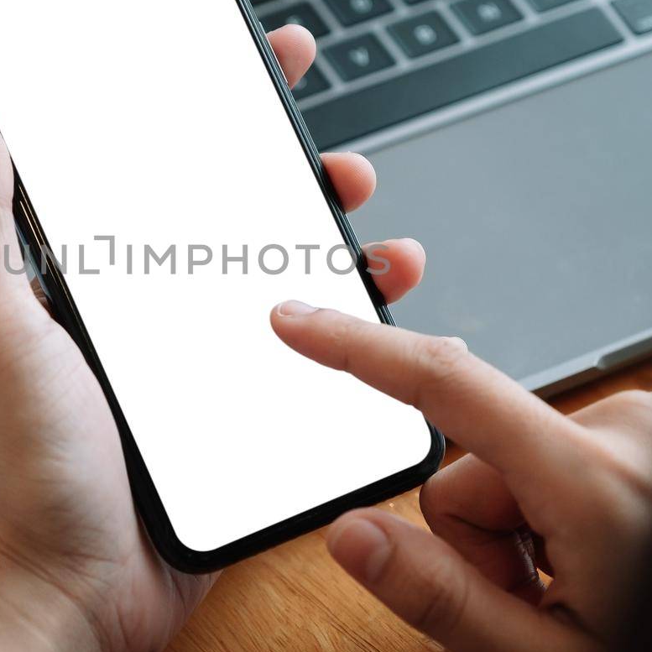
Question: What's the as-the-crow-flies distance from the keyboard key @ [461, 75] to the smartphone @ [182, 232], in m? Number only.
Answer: 0.112

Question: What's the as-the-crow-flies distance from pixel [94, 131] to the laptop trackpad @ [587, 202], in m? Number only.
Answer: 0.134

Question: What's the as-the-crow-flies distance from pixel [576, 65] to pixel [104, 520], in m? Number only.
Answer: 0.193

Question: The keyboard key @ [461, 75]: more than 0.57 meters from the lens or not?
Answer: No

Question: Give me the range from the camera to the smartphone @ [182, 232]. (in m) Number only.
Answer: 0.341

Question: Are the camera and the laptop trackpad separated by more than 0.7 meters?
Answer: No

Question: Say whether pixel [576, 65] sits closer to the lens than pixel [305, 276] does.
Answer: No

